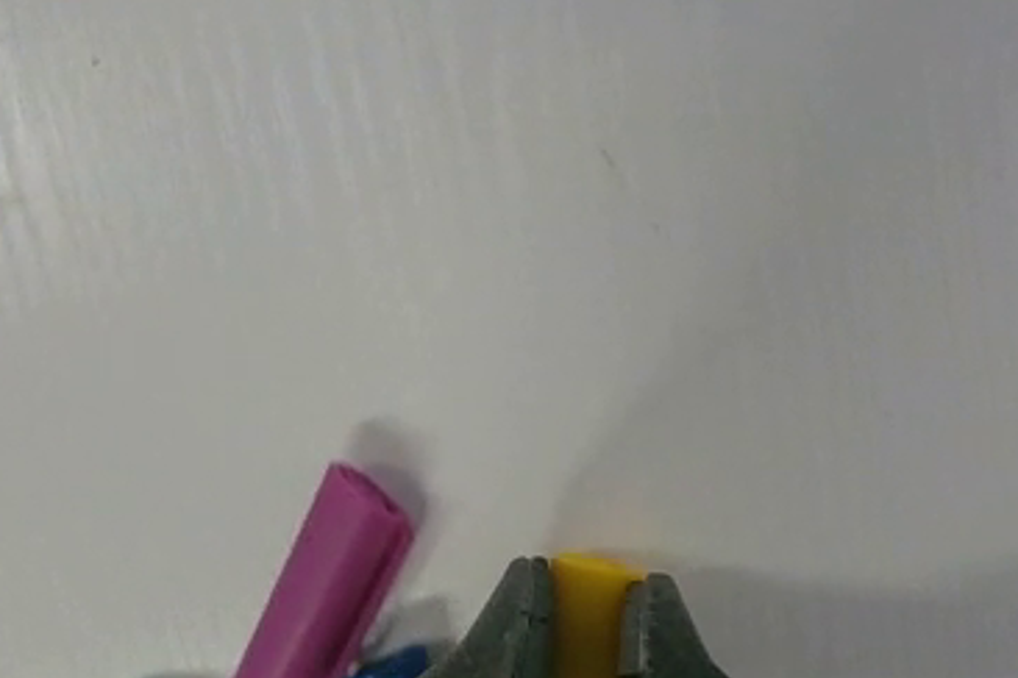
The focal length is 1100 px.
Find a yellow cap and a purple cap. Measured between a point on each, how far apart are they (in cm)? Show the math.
Yellow cap: pixel (591, 587), depth ≈ 14.8 cm
Purple cap: pixel (351, 546), depth ≈ 14.8 cm
Gap in the image plane ≈ 3.3 cm
Depth gap = 14.8 - 14.8 = 0.0 cm
Distance = sqrt(gap in the image plane^2 + depth gap^2) = sqrt(3.3^2 + 0.0^2) = 3.3 cm
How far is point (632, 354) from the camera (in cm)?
15.2
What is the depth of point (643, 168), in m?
0.15
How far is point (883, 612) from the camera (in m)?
0.16
